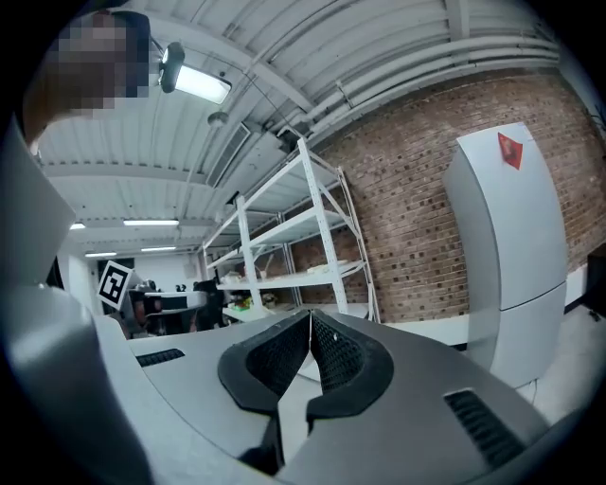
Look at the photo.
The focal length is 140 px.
**Question:** How much distance separates the camera from the surface at (226, 152)?
**Answer:** Along the camera's viewing axis, the surface at (226, 152) is 151.4 cm out.

**Question:** Compute the depth of the surface at (406, 297) in camera coordinates.
**Answer:** The camera is separated from the surface at (406, 297) by 109.6 cm.

**Question:** How far apart are the surface at (327, 195) and the surface at (385, 120) in real space, point to point?
**Answer:** A straight line from the surface at (327, 195) to the surface at (385, 120) would be 112.8 cm long.

**Question:** Depth of the surface at (355, 303) from the viewer?
**Answer:** In camera coordinates, the surface at (355, 303) has a depth of 136.4 cm.

**Question:** Find the depth of the surface at (327, 195).
**Answer:** The surface at (327, 195) appears at a camera distance of 101.1 cm.

**Question:** Estimate the distance from the camera to the surface at (385, 120).
**Answer:** The surface at (385, 120) lies at roughly 110.4 cm from the camera.

